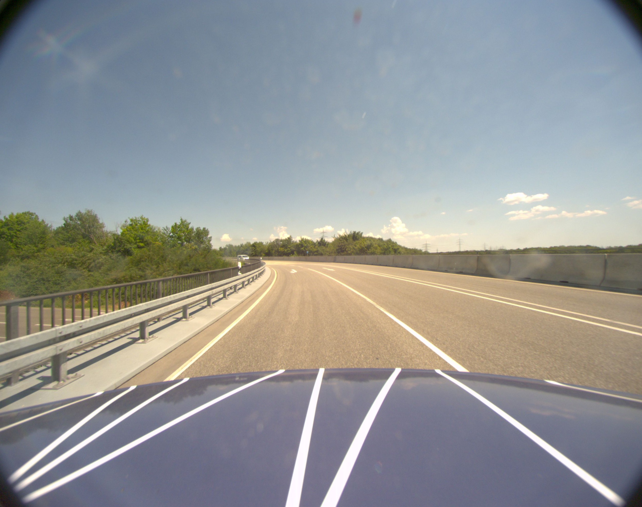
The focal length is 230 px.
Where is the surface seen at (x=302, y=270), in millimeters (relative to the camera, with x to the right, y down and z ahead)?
(-2120, 1553, 24621)

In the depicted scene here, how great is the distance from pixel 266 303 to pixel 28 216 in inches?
3291

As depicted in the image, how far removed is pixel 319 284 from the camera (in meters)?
12.8

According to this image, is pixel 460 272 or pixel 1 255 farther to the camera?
pixel 1 255

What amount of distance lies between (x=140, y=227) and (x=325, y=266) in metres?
49.1

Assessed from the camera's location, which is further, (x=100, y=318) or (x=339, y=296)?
(x=339, y=296)

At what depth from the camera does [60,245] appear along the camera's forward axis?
5418 centimetres

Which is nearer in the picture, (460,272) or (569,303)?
(569,303)

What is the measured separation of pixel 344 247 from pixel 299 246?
27.0 meters

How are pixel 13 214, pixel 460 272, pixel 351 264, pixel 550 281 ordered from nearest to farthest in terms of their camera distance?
1. pixel 550 281
2. pixel 460 272
3. pixel 351 264
4. pixel 13 214

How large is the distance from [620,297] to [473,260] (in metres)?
6.76

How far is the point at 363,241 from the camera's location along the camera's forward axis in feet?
142

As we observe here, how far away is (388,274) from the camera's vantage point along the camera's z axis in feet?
54.6

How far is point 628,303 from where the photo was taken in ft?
20.4

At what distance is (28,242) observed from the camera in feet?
154

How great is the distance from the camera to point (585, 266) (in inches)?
326

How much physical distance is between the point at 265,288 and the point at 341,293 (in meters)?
4.63

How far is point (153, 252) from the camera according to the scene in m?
44.0

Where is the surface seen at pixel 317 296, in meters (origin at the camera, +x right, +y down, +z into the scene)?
(-0.21, 1.66, 9.20)

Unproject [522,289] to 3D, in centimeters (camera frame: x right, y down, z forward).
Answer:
(792, 133, 892)

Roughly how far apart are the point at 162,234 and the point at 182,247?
18.6 meters

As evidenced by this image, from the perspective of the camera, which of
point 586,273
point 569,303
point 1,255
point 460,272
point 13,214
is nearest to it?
point 569,303

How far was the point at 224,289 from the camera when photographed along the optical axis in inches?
308
